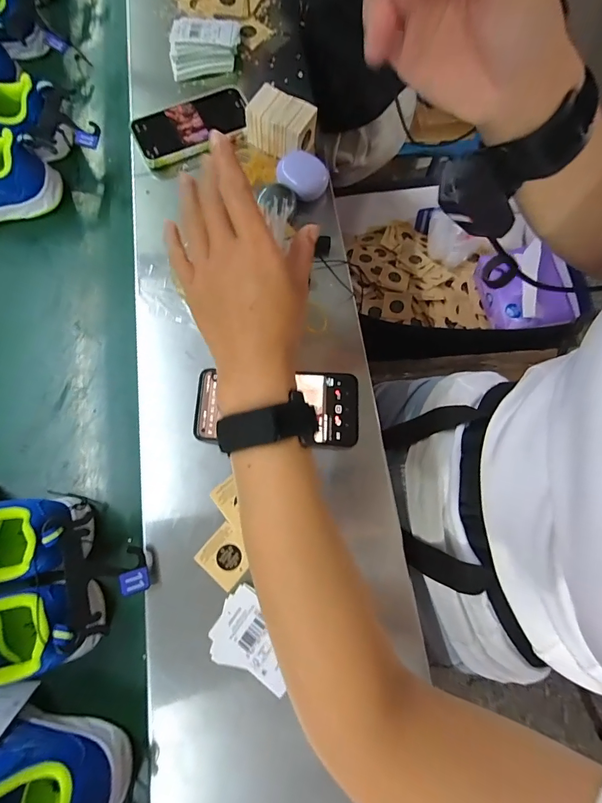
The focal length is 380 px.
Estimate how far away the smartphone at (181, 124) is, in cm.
47.3
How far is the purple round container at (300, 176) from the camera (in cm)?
44.0
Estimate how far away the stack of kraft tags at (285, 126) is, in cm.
44.8
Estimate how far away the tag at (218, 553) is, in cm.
34.6
